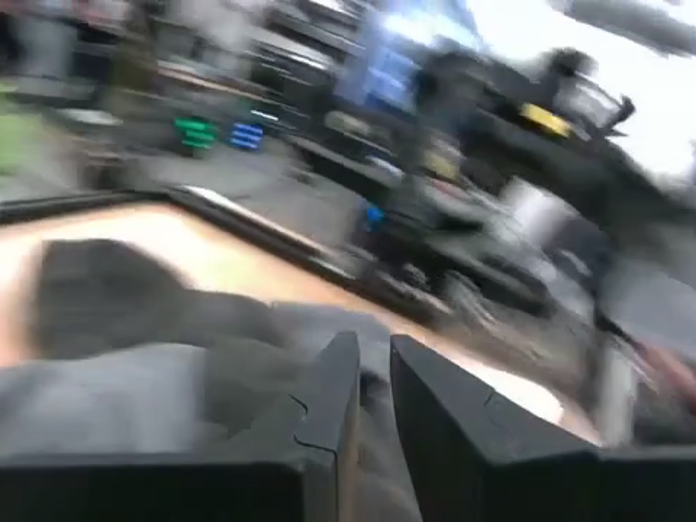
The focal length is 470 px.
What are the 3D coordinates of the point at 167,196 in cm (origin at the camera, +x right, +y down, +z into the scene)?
(-29.8, -10.7, 75.9)

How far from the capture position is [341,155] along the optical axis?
115.0 centimetres

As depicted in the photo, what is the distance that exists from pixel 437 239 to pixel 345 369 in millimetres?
1009

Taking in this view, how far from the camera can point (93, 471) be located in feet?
0.112

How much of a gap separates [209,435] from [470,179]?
430mm

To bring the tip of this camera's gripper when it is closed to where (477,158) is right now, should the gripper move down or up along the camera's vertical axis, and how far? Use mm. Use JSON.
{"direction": "up", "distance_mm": 137}

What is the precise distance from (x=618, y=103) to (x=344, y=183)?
0.713m

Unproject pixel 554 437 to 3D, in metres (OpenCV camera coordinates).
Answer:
(0.027, 0.023, 0.062)

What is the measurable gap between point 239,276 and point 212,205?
8.34 inches

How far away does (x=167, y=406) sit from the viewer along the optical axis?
0.260 meters

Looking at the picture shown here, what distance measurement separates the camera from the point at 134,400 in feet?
0.816

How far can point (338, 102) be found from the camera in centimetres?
117.1

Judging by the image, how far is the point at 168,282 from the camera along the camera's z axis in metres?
0.391

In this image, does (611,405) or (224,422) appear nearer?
(224,422)

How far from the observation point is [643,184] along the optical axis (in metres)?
0.454

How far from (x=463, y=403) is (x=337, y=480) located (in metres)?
0.023

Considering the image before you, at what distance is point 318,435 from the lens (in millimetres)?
61

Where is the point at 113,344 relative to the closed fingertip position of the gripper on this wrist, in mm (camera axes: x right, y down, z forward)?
(-180, 42, 232)

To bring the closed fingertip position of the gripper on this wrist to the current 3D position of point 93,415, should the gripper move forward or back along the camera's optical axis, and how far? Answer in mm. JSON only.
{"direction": "forward", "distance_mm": 113}

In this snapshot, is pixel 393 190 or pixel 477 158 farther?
pixel 393 190

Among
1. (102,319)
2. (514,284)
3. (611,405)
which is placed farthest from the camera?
(514,284)

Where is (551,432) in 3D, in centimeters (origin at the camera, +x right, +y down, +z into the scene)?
(2.7, 2.3, 6.3)

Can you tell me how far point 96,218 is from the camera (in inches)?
23.36

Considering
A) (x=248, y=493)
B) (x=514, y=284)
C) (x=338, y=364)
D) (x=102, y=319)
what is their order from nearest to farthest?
(x=248, y=493) → (x=338, y=364) → (x=102, y=319) → (x=514, y=284)

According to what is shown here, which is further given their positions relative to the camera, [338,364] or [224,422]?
[224,422]

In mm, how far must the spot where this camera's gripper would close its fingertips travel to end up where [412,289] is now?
681

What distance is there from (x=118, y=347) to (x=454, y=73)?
56.6 cm
